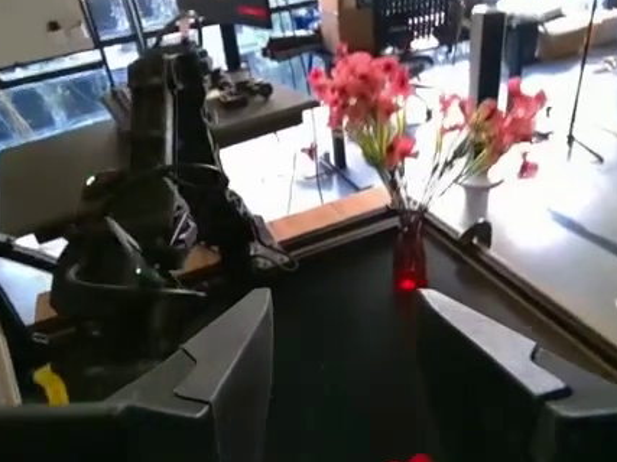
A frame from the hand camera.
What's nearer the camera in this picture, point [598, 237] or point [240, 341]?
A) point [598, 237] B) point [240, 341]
B
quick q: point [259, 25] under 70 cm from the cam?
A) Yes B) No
B
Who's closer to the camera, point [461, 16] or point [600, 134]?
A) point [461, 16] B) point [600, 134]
A
